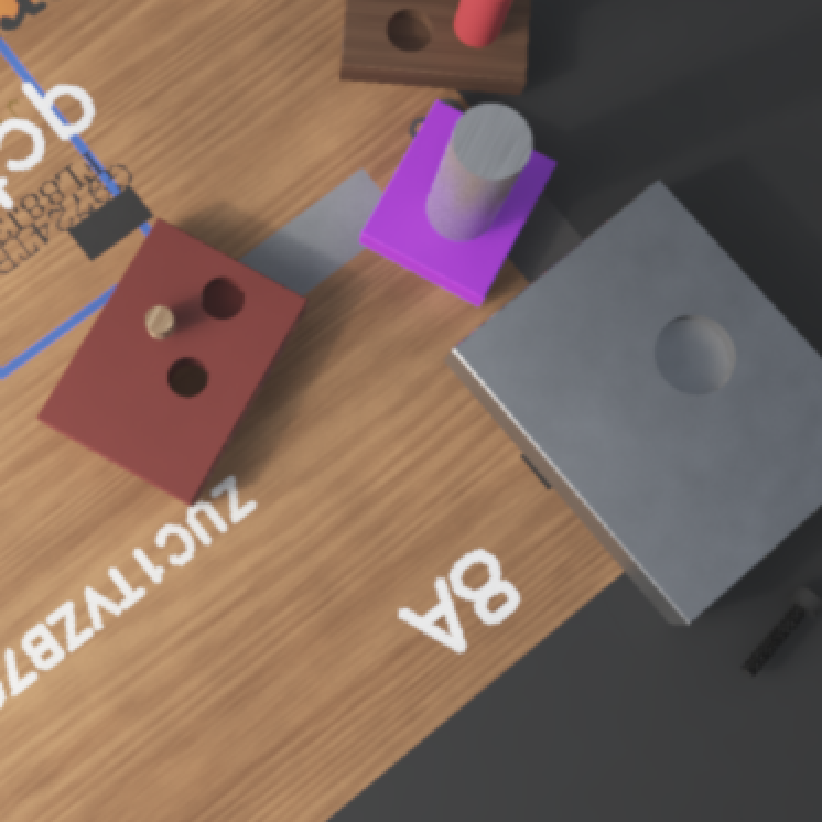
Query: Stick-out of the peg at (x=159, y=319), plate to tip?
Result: 1.0 centimeters
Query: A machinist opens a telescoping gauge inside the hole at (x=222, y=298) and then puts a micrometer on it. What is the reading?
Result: 1.6 centimeters
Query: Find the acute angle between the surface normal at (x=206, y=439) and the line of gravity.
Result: 0 deg
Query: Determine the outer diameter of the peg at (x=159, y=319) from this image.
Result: 1.0 centimeters
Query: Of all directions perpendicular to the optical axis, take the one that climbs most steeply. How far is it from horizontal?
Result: 11 deg
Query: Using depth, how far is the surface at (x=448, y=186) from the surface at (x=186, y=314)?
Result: 10.5 centimeters
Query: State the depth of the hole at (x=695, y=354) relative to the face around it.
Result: 0.8 centimeters
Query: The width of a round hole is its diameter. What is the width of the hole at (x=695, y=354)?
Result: 2.9 centimeters
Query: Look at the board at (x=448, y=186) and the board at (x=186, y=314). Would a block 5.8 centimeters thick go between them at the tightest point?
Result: no
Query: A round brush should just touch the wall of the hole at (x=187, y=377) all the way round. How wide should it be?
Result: 1.5 centimeters
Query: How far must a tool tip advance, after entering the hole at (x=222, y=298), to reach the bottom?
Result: 0.9 centimeters
